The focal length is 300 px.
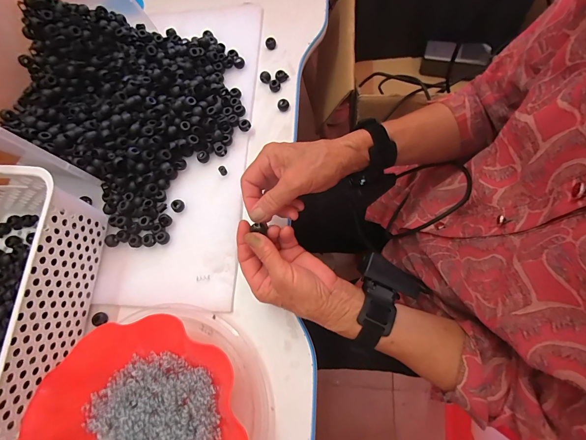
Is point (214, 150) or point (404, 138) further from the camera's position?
point (214, 150)

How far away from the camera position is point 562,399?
0.779 feet

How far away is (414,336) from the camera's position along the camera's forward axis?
1.020 ft

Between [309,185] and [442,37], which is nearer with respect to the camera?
[309,185]

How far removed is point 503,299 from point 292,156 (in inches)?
9.04

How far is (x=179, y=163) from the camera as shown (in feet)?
1.42

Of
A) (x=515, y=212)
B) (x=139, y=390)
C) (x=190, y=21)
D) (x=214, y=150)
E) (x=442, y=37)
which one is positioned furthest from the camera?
(x=442, y=37)

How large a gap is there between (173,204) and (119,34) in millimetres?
298

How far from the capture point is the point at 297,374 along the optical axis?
353 mm

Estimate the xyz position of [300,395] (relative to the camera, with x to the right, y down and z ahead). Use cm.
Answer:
(0.9, 20.1, 34.6)

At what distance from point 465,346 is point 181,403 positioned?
0.31 metres

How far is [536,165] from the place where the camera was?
0.845 ft

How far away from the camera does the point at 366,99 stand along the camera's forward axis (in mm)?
507

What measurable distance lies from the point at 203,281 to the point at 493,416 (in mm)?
342

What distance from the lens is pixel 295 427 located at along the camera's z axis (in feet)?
1.10

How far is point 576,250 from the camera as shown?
0.20 m

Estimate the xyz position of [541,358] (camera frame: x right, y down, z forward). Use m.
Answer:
(0.173, 0.096, 0.210)

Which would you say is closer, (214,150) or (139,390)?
(139,390)

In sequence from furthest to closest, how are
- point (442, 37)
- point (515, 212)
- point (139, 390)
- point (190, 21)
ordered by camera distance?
1. point (442, 37)
2. point (190, 21)
3. point (139, 390)
4. point (515, 212)

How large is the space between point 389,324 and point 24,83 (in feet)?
2.02

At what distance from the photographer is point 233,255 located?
402mm

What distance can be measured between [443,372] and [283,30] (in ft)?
1.85

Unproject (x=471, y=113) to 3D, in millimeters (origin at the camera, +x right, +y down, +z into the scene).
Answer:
(208, -124, 352)
